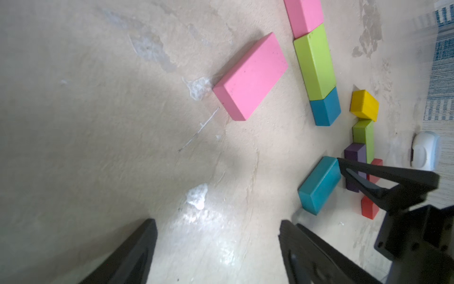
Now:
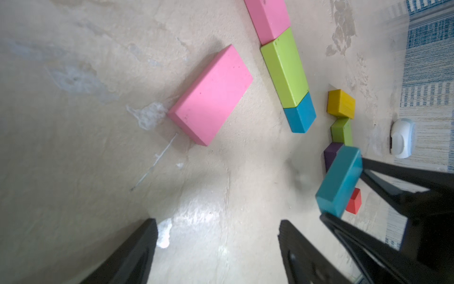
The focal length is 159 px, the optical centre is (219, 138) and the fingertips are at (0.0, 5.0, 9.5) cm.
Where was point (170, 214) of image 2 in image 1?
[206, 179]
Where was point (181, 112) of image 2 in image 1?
[228, 85]
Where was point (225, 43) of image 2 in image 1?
[264, 33]
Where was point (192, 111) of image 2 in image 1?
[237, 87]
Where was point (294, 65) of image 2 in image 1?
[324, 59]
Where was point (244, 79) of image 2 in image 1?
[280, 65]
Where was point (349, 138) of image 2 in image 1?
[370, 140]
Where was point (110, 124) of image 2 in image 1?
[168, 90]
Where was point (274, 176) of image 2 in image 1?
[296, 164]
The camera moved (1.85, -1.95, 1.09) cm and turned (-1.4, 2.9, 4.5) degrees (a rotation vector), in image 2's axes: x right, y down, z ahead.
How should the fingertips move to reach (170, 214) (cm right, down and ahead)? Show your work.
In image 1: (206, 179)
Lens distortion: small
Corrected for the turn = (206, 179) rotated by (1.4, -2.9, -4.5) degrees = (201, 176)
Disparity in y = 176 − 214 = -38 px
Pixels from centre = 176 − 138 = 38 px
Depth = (focal length × move down − pixels from centre × move ahead) / disparity = (159 × (-1.95) − 38 × 1.09) / (-38) = (-310.05 − 41.42) / (-38) = -351.47 / (-38) = 9.2 cm
Right of the camera ≈ -2.9 cm
Down from the camera ≈ 4.2 cm
From the fingertips = (right, down, depth) − fingertips = (-2.9, 4.2, 9.2) − (0.0, 5.0, 9.5) = (-2.9, -0.8, -0.3) cm
Would the fingertips close on that exact spot? maybe
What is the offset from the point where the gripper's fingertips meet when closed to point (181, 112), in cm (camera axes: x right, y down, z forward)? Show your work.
In image 1: (228, 85)
Lens distortion: small
Corrected for the turn = (228, 85) rotated by (1.4, -2.9, -4.5) degrees = (216, 80)
Disparity in x = 216 − 181 = 35 px
Pixels from centre = 216 − 219 = -3 px
Depth = (focal length × move right − pixels from centre × move ahead) / disparity = (159 × 1.85 − (-3) × 1.09) / 35 = (294.15 − (-3.27)) / 35 = 297.42 / 35 = 8.5 cm
Right of the camera = (x − centre x) × depth / focal length = (181 − 219) × 8.5 / 159 = -2.0 cm
Down from the camera = (y − centre y) × depth / focal length = (112 − 138) × 8.5 / 159 = -1.4 cm
From the fingertips = (right, down, depth) − fingertips = (-2.0, -1.4, 8.5) − (0.0, 5.0, 9.5) = (-2.0, -6.4, -1.0) cm
Would the fingertips close on that exact spot? no
